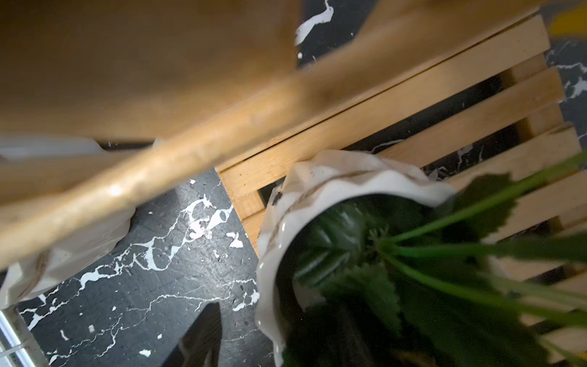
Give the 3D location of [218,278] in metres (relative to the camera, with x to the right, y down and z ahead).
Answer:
(-0.060, 0.069, 0.191)

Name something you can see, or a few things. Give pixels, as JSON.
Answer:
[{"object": "white ribbed sunflower pot", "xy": [318, 178]}]

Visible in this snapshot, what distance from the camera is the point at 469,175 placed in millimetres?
160

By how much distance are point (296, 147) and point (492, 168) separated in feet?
0.406

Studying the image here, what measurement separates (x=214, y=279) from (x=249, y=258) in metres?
0.033

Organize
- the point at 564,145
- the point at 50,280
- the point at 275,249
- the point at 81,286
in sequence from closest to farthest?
the point at 275,249 → the point at 50,280 → the point at 564,145 → the point at 81,286

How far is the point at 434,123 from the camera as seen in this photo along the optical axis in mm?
170

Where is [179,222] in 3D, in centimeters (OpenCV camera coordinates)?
(-8.9, 2.8, 18.4)

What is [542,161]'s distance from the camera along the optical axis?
0.157 metres

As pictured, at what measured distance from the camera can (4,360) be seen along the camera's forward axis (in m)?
0.204

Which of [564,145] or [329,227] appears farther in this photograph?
[564,145]

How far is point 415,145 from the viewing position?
157 mm

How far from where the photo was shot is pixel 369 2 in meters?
0.158

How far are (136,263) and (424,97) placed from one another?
0.234 meters

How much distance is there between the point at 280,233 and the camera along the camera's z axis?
8.2 cm

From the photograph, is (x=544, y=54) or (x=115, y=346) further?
(x=115, y=346)

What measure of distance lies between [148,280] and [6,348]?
0.149m

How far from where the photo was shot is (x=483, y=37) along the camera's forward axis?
14.3cm
